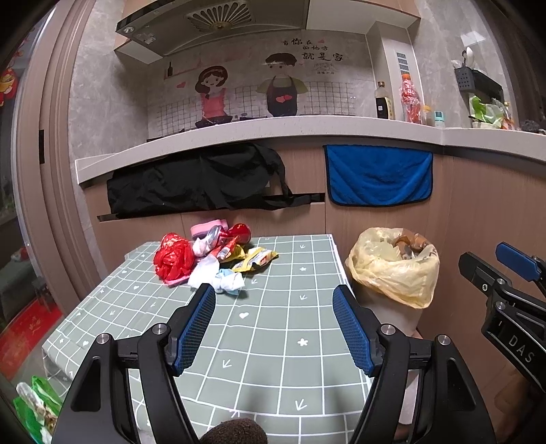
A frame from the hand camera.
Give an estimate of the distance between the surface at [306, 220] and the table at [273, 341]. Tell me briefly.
Looks like 39.1 centimetres.
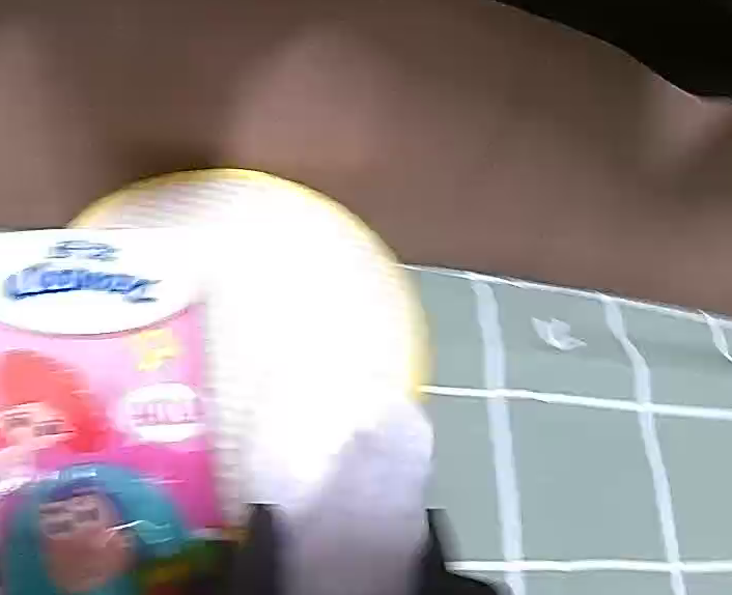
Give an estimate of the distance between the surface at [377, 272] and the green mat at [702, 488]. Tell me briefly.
Looks like 11.3 centimetres.
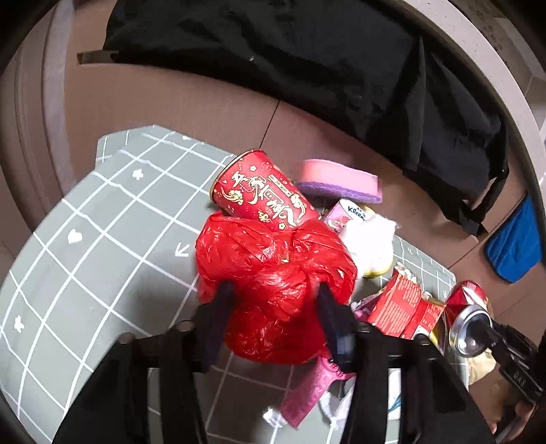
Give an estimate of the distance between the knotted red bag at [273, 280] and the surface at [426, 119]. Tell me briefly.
Looks like 24.4 centimetres.
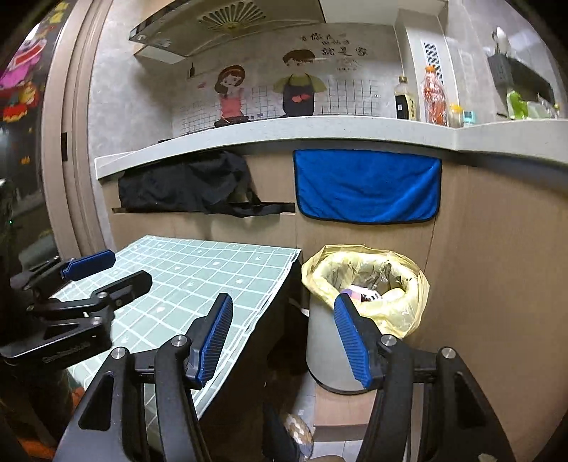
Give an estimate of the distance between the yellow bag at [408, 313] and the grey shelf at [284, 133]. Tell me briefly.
Looks like 45.4 centimetres.
